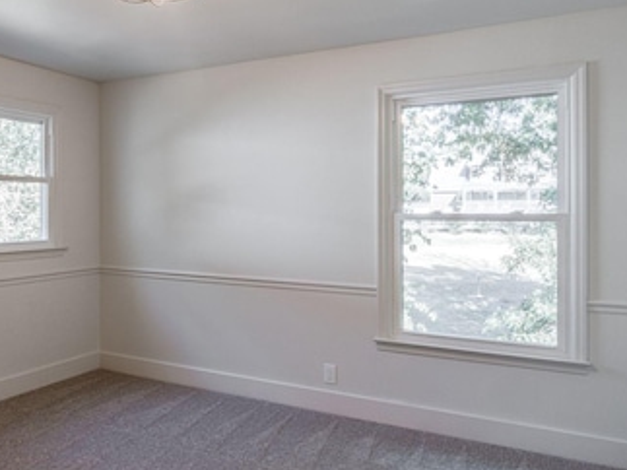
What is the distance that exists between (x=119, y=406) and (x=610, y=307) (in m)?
3.08

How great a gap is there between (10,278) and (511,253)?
3.40m

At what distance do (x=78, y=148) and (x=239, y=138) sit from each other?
4.68 ft

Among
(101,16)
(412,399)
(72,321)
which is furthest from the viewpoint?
(72,321)

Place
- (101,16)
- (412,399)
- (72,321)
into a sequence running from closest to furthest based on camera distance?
1. (101,16)
2. (412,399)
3. (72,321)

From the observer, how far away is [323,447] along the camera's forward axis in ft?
11.1

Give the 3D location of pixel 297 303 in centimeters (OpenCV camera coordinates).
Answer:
(-13, 50, 408)

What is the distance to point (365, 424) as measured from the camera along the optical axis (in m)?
3.80

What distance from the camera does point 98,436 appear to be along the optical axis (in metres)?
3.30

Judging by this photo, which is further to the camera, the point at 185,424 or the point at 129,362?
the point at 129,362

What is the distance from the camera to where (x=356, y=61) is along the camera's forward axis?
3885 mm

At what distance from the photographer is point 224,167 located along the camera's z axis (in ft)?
14.1

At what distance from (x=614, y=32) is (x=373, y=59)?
1.29 metres

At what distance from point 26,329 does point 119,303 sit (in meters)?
0.84

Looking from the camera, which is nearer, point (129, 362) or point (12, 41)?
point (12, 41)

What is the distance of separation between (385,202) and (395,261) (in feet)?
1.26

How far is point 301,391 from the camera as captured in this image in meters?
4.05

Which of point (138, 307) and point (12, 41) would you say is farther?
point (138, 307)

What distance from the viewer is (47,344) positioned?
13.9 feet

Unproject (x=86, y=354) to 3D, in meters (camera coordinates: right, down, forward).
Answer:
(-1.95, 1.03, 4.62)

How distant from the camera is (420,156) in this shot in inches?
150

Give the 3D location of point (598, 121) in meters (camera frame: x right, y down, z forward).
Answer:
(1.50, -0.60, 3.39)

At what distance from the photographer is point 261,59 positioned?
413 cm
